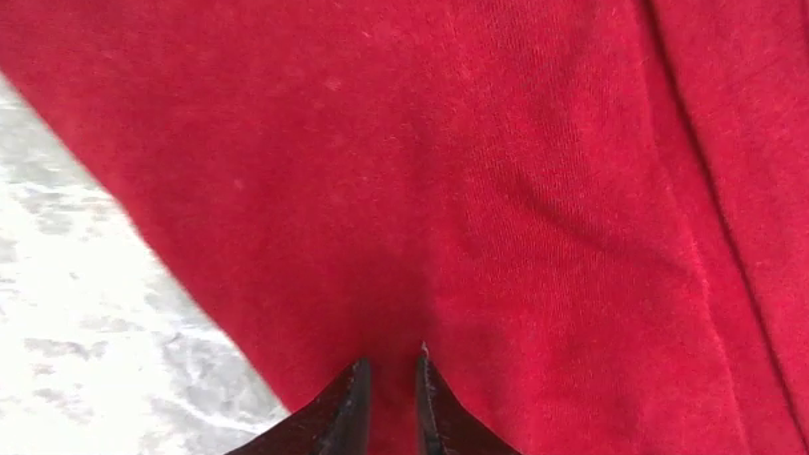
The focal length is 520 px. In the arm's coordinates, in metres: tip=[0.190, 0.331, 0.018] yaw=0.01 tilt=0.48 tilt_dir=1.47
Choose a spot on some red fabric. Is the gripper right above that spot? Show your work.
Red fabric: at (554, 186)
Going straight down, the gripper lands at: (390, 363)
Error right in the picture ≈ 0.043 m
Error up in the picture ≈ 0.052 m
Picture right, in the arm's axes = (cos(yaw), sin(yaw)) = (cos(0.01), sin(0.01)) = (1.000, 0.010)
Picture up, in the arm's axes = (-sin(yaw), cos(yaw)) = (-0.010, 1.000)
Move = error right × picture right + error up × picture up = 0.043 × (1.000, 0.010) + 0.052 × (-0.010, 1.000) = (0.042, 0.052) m
Target = tip + move = (0.190, 0.331) + (0.042, 0.052) = (0.232, 0.383) m
Length of the move = √(0.042² + 0.052²) = 0.067 m
Lined up (within 0.02 m)? 0.067 ≥ 0.02, so no
